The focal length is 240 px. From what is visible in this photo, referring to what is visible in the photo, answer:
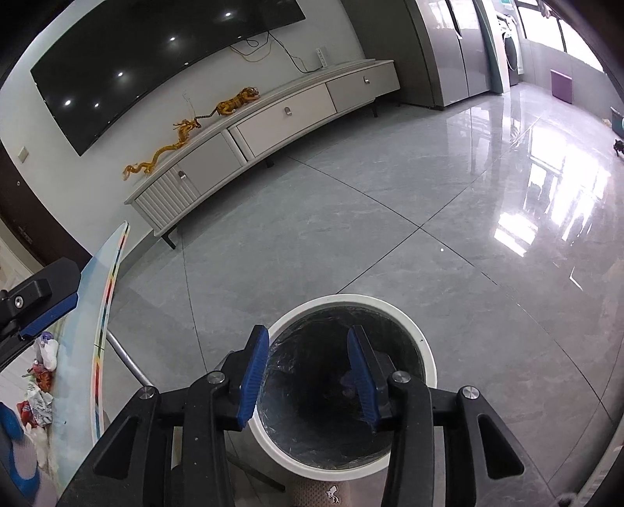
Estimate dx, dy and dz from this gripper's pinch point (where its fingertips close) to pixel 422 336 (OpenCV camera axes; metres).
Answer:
(0.137, 0.042, 0.132)

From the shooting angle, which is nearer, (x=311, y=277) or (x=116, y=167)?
(x=311, y=277)

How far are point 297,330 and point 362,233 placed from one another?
1.627 feet

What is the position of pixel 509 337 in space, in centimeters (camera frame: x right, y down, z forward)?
(47.7, 15.6, 40.5)

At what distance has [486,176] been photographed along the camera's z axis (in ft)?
2.32

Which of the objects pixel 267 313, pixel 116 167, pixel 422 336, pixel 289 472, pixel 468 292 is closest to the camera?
pixel 422 336

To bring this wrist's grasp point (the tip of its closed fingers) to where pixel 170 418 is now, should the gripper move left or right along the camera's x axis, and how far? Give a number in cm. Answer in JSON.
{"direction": "left", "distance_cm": 5.0}

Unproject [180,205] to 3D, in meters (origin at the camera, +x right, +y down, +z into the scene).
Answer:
(-0.668, -0.349, 1.097)

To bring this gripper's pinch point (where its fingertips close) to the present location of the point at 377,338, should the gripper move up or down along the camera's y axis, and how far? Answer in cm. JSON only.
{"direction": "down", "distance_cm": 6.4}

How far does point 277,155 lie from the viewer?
140.4 centimetres

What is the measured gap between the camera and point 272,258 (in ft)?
2.78

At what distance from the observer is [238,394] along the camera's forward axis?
7.4 centimetres

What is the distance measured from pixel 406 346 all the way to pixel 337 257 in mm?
476

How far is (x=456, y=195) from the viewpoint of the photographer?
27.95 inches

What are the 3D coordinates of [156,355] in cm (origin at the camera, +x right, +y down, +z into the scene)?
(-61.3, 33.5, 78.7)

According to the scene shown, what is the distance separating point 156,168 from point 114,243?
35.37 inches

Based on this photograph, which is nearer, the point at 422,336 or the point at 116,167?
the point at 422,336

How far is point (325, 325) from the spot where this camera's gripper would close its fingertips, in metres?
0.24

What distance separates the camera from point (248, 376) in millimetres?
83

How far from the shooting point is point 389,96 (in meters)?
1.36

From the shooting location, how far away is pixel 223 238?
1.05 metres

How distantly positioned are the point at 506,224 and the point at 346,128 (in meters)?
1.16

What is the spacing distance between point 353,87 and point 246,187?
0.90 m

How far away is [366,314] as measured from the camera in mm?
326

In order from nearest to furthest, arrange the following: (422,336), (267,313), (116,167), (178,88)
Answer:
(422,336)
(267,313)
(178,88)
(116,167)

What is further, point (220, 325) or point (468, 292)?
point (220, 325)

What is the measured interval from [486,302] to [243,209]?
1088 millimetres
